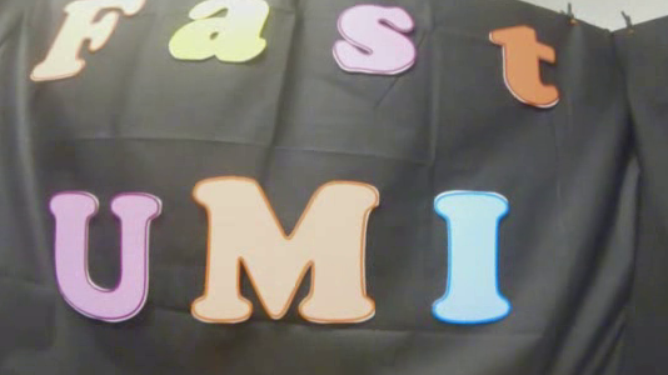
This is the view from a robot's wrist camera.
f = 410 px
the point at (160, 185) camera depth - 73.4 centimetres
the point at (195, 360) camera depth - 68.1 centimetres
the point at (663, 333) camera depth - 66.3 centimetres
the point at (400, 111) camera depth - 86.7 centimetres
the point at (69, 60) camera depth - 76.3 centimetres
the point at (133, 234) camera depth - 71.3 centimetres
